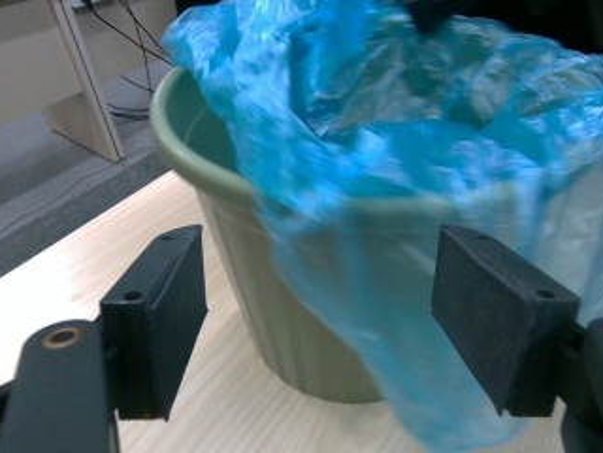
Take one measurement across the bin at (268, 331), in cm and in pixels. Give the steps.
Real size ≈ 23.0 cm
Edges: (155, 94), (336, 401)
Apparent size = √((336 − 155)² + (401 − 94)²) = 356 px
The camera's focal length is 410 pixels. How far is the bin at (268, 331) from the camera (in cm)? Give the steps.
Distance = focal length × real size ÷ apparent size = 410 × 23.0 ÷ 356 = 26.5 cm
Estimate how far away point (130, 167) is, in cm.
166.4
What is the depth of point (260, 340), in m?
0.28
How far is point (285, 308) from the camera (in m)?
0.23
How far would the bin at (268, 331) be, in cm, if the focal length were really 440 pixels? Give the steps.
Distance = focal length × real size ÷ apparent size = 440 × 23.0 ÷ 356 = 28.4 cm
